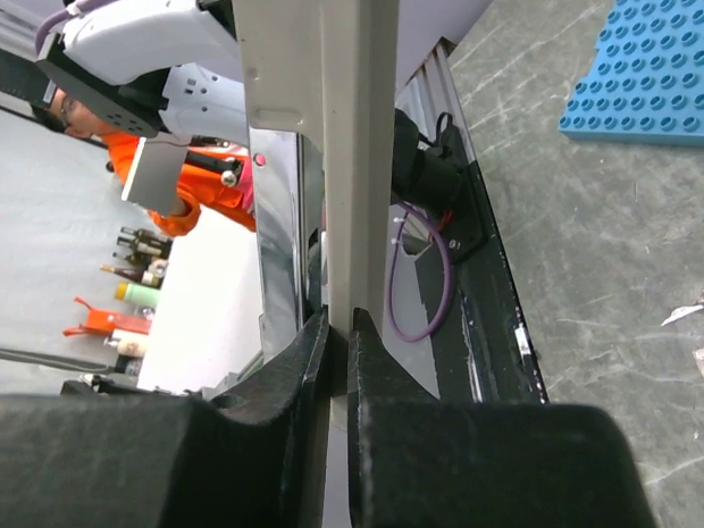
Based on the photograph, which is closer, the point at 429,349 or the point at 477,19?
the point at 429,349

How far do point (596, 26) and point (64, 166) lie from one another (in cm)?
290.1

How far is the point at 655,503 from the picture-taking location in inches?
10.50

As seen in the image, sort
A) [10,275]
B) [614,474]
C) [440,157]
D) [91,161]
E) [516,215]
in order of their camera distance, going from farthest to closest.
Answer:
[91,161], [10,275], [440,157], [516,215], [614,474]

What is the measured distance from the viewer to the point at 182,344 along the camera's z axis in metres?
2.010

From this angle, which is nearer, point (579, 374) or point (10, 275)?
point (579, 374)

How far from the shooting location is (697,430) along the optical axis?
25.9 centimetres

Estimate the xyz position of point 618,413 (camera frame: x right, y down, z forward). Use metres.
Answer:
(0.183, 0.103, 0.301)

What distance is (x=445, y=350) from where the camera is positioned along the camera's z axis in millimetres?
468

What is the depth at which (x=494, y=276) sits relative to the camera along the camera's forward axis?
44.3cm

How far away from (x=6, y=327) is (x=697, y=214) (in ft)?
9.076

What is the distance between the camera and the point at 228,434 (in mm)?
40

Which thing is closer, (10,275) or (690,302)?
(690,302)

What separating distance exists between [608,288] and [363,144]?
11.93 inches

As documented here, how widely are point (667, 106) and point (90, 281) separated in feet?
8.919

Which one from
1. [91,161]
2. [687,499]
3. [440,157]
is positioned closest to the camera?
[687,499]

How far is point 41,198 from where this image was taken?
2.488 metres

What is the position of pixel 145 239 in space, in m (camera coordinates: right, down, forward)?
(-1.219, -0.148, 2.650)

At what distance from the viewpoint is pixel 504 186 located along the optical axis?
18.54 inches

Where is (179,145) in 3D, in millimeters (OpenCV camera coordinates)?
(-382, -263, 993)

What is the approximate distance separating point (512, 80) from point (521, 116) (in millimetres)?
63

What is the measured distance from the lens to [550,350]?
1.193ft

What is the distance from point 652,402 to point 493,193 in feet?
0.864
